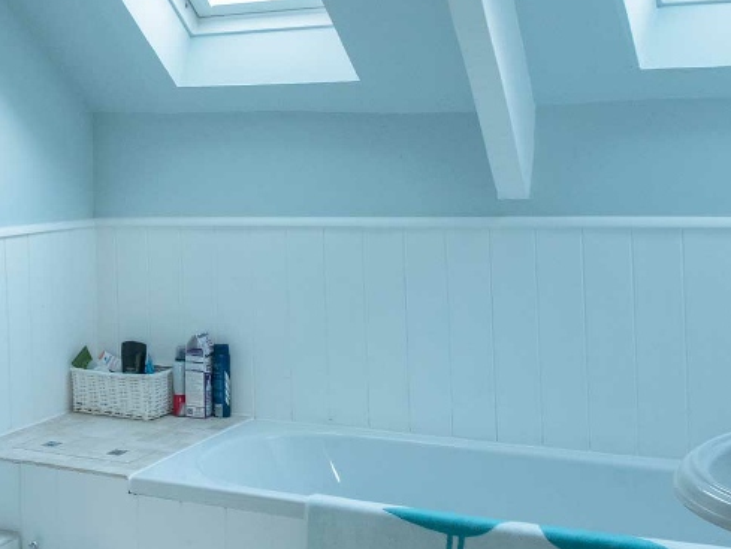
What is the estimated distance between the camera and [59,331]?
12.0 ft

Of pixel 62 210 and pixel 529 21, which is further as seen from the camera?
pixel 62 210

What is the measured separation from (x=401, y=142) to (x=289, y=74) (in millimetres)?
361

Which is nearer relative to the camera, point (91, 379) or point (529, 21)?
point (529, 21)

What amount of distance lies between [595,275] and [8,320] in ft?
5.18

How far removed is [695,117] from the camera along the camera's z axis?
3.16 meters

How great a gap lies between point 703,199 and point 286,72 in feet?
3.77

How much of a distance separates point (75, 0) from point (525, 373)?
1556 mm

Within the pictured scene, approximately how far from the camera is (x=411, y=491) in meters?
3.42

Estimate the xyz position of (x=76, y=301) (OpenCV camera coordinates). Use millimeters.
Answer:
(-869, 80, 3750)

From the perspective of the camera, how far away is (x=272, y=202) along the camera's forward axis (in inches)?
143

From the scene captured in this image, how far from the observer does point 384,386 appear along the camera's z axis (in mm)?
3526

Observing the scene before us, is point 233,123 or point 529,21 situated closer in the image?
point 529,21

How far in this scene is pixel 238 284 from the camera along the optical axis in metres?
3.67

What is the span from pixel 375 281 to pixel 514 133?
0.62 meters

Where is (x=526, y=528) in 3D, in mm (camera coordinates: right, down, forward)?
(329, 521, 2606)

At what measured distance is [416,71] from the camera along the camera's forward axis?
10.7 feet

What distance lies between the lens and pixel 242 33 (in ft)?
11.7

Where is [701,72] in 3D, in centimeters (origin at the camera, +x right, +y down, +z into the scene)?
(78, -47, 305)

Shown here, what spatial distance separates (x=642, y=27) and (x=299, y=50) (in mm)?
930

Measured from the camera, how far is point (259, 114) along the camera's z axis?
11.9 ft
